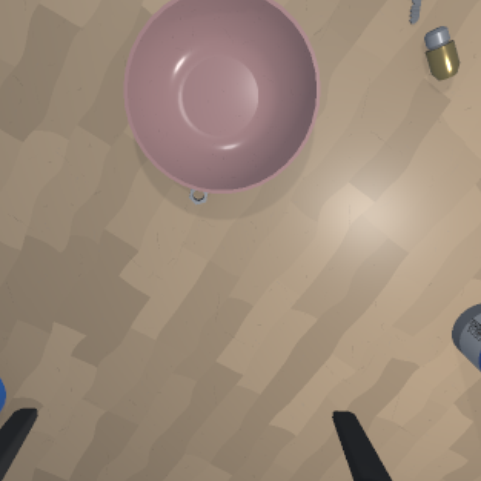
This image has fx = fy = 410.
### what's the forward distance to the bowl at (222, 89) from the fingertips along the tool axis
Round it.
27 cm.

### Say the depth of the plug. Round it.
33 cm.

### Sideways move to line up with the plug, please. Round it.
19 cm to the right.

